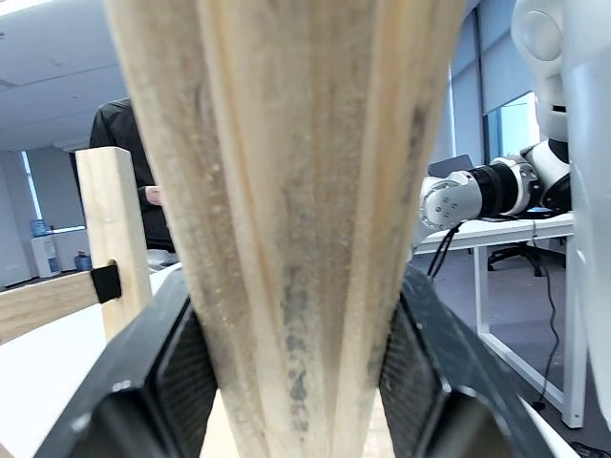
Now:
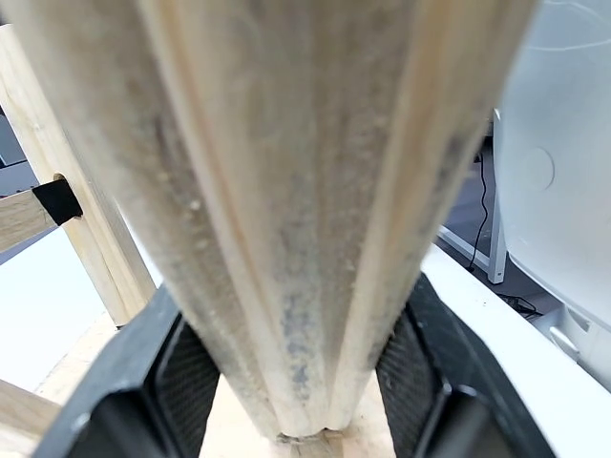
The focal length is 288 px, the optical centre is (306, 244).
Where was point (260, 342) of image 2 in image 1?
moved
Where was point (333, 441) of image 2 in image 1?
out of view
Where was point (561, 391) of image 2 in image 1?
out of view
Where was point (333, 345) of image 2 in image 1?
moved
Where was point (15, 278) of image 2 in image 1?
[68, 359]
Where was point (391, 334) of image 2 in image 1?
on the gripper
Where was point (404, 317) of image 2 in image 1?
on the gripper
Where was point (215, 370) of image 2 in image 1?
on the gripper
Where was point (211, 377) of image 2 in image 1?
on the gripper
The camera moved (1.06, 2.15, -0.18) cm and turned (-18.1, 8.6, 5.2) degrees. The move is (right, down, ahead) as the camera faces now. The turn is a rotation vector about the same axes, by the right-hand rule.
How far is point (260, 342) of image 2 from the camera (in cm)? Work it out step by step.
Same point in image 1: it moved, so can't triangulate
Depth by eye ≈ 6.1 cm
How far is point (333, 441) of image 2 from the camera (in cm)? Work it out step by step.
Same point in image 1: out of view, so can't triangulate
Depth by eye ≈ 11.1 cm
